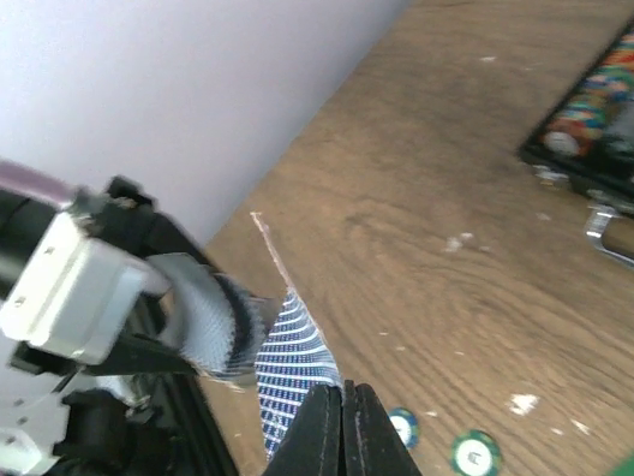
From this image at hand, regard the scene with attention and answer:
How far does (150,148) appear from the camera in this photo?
69.8cm

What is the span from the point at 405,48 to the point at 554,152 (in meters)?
0.327

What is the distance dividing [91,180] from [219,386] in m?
0.348

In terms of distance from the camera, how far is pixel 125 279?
6.91 inches

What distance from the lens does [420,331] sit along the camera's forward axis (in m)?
0.443

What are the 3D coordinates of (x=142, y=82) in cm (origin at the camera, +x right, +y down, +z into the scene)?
(-23.9, -21.3, 64.9)

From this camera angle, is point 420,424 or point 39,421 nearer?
point 420,424

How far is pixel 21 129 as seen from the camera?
607 millimetres

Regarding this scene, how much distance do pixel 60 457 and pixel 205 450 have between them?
15.0 centimetres

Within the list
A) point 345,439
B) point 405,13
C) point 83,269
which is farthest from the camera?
point 405,13

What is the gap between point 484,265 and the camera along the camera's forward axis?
0.434 m

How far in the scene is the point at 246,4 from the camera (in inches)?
26.13

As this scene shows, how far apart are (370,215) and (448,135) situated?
12.9 cm

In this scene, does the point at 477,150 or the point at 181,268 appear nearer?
the point at 181,268

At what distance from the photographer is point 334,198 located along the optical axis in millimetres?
605

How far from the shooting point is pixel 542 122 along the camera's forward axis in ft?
1.415

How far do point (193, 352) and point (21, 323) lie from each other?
83mm

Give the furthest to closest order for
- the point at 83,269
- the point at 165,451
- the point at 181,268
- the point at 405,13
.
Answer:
1. the point at 405,13
2. the point at 165,451
3. the point at 181,268
4. the point at 83,269

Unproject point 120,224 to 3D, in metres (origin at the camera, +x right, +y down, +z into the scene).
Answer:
(-0.077, -0.005, 0.185)

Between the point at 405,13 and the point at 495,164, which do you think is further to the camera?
the point at 405,13

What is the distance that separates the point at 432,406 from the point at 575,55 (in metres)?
0.387

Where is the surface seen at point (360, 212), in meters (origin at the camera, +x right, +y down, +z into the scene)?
(0.053, -0.031, 0.565)

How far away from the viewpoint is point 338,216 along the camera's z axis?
0.586 meters
